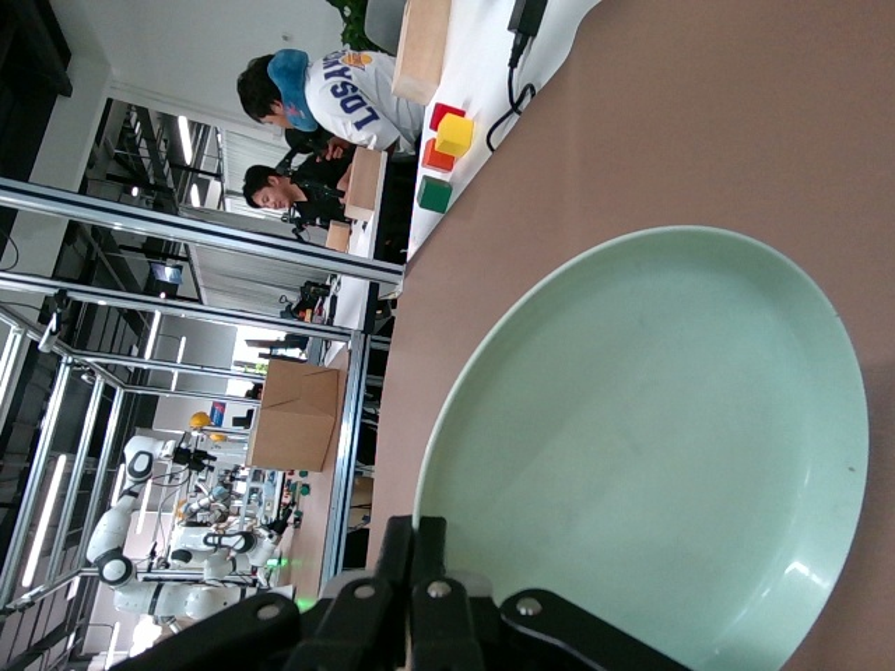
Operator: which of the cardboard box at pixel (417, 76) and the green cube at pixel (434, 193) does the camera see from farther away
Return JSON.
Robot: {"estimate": "cardboard box"}
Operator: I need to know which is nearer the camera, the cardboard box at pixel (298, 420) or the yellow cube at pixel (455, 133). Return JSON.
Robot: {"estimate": "yellow cube"}
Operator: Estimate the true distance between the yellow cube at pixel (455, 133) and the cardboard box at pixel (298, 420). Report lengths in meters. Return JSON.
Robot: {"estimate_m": 1.425}
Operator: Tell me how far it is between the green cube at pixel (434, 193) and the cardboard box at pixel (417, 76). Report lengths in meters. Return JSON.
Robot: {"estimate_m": 0.646}
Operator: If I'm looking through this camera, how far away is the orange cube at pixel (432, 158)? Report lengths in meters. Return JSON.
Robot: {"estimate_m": 1.017}
